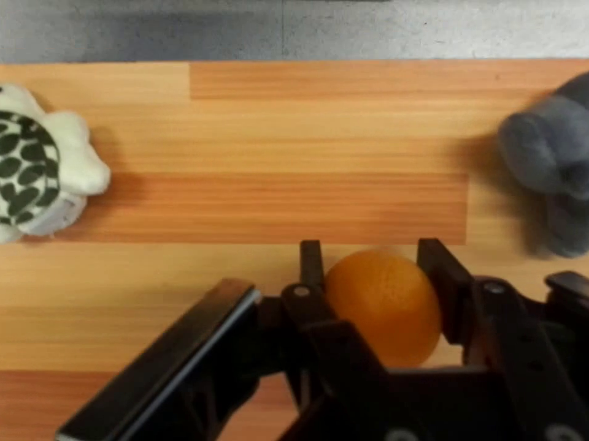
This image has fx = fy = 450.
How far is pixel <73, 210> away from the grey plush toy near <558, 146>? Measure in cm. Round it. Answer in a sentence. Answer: It comes to 18 cm.
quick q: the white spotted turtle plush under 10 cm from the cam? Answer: nope
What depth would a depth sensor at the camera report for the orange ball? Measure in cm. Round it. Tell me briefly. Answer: About 14 cm from the camera.
